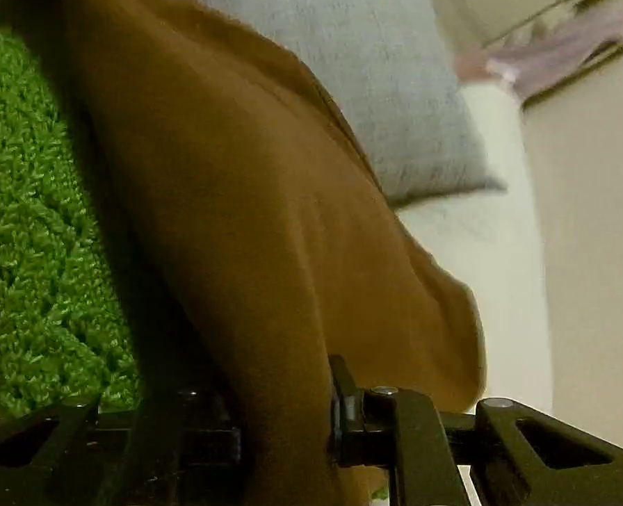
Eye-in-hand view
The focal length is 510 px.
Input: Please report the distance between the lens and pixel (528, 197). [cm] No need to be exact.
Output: Approximately 87 centimetres.
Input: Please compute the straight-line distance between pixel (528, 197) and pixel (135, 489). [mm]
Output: 919 millimetres or so.
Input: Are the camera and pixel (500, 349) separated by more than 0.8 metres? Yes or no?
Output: no
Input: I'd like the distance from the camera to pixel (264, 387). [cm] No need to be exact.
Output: 11 centimetres from the camera.
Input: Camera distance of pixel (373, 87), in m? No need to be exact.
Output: It's about 0.68 metres away.
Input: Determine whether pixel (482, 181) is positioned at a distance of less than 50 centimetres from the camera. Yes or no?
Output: no
